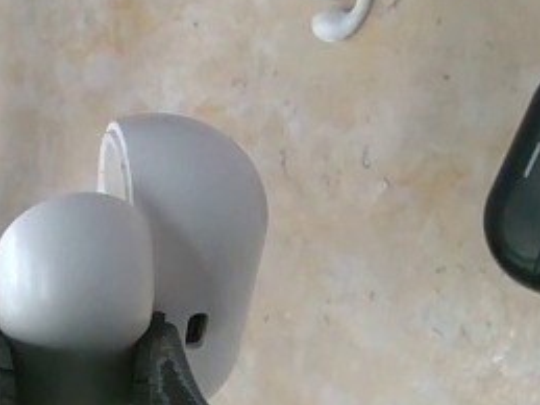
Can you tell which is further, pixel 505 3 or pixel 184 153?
pixel 505 3

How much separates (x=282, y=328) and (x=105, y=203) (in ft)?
0.756

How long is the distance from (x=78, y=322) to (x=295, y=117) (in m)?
0.235

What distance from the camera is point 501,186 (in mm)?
261

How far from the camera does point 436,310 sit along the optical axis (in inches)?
11.83

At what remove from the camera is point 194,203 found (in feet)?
0.457

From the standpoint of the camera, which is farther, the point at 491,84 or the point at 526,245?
the point at 491,84

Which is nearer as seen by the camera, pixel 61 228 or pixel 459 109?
pixel 61 228

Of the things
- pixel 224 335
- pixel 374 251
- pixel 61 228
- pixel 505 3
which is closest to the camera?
pixel 61 228

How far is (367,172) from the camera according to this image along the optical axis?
32.2 centimetres

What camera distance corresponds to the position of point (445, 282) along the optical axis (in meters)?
0.298

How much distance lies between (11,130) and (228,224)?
1.282ft

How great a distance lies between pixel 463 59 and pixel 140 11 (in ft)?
0.580

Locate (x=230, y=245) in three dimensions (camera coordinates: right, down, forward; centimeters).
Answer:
(-0.7, 0.7, 14.4)

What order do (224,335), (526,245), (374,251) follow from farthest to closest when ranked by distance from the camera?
(374,251) > (526,245) > (224,335)

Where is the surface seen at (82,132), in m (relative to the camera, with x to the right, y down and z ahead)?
(-0.096, -0.036, 0.451)

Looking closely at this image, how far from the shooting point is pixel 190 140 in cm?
14.2

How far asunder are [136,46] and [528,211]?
22.4 centimetres

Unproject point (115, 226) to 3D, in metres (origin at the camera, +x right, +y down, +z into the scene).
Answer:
(-0.022, 0.003, 0.123)

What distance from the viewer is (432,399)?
0.300 meters

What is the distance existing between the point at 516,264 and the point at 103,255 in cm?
16.1

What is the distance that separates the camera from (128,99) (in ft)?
1.389

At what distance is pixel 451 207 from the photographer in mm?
297
